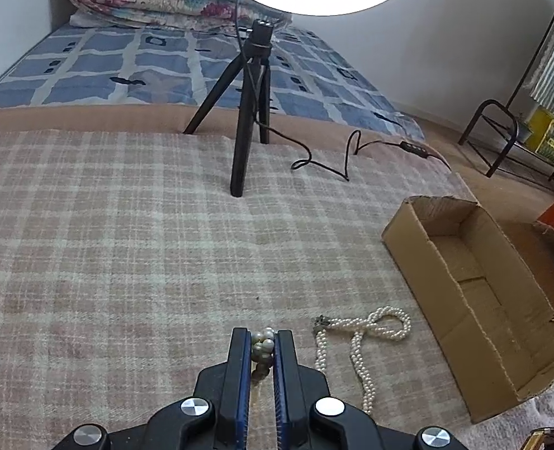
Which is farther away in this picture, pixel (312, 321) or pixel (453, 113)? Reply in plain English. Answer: Seen from the camera, of pixel (312, 321) and pixel (453, 113) the further one is pixel (453, 113).
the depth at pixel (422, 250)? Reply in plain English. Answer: From where the picture was taken, pixel (422, 250) is about 34.1 centimetres away.
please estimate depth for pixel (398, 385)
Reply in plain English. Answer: The z-distance from the camera to pixel (398, 385) is 27.5 centimetres.
